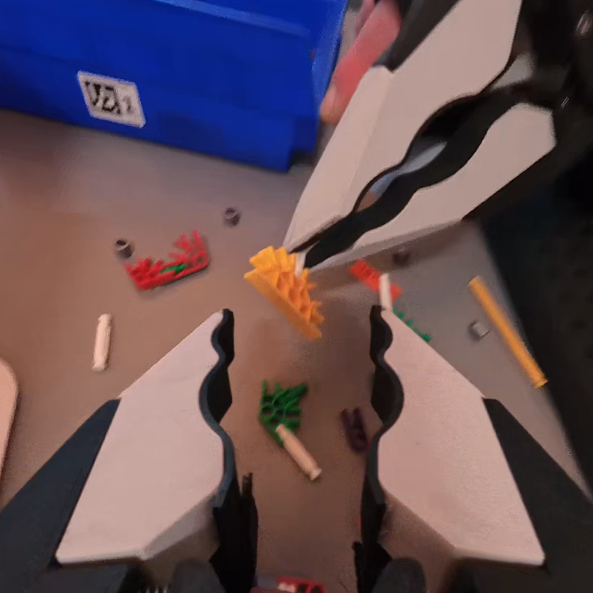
Pixel (436, 61) appears at a camera distance of 0.132 metres.
The range offset of pixel (71, 239) beyond pixel (416, 178) is 0.119 metres.
Comparing pixel (406, 310) and pixel (290, 569), the more distant object is pixel (406, 310).
The z-distance from the camera to pixel (252, 105) is 0.296 metres.
The distance between the camera and pixel (240, 286) comes out to 0.267 metres.
